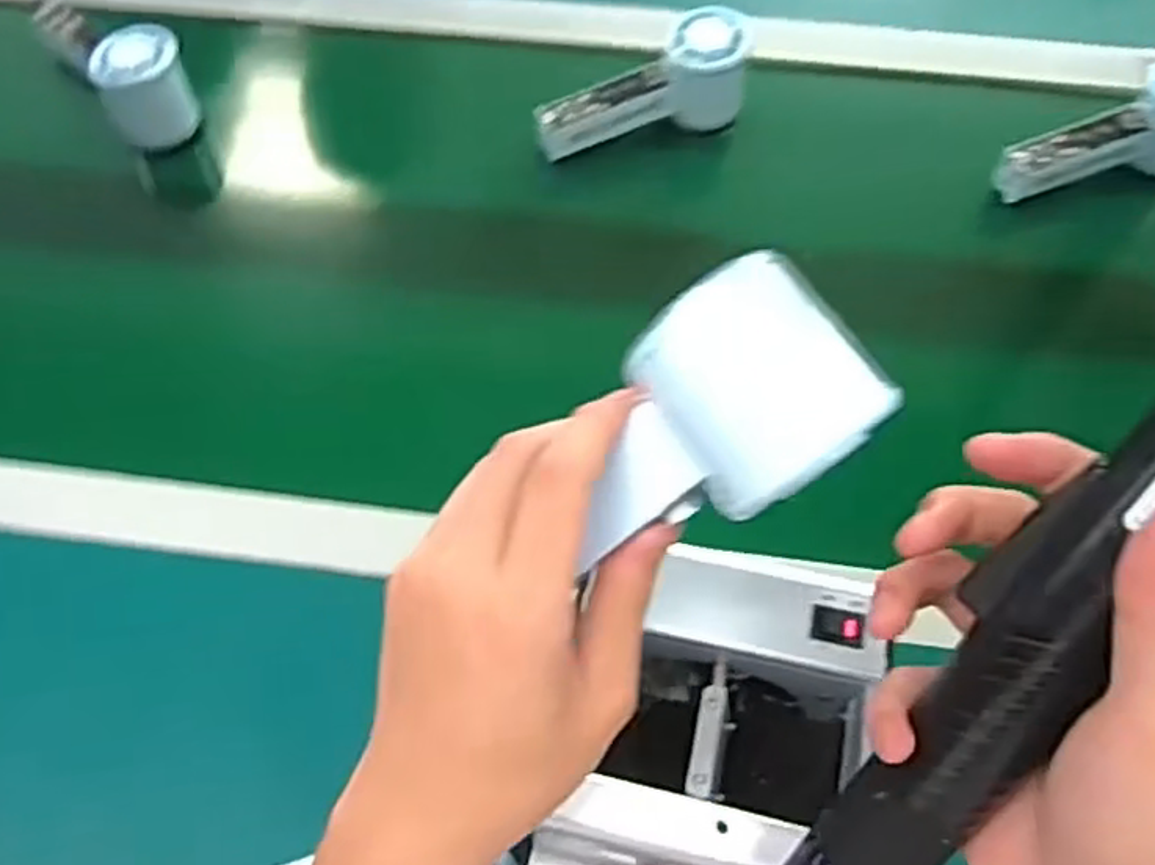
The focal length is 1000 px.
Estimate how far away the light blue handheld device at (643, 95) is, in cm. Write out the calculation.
Edges: (536, 110), (746, 68)
True size ≈ 14.9 cm
Size in the image = √((746 - 536)² + (110 - 68)²) = 214 px
Distance = focal length × true size / size in the image = 1000 × 14.9 / 214 = 69.6 cm
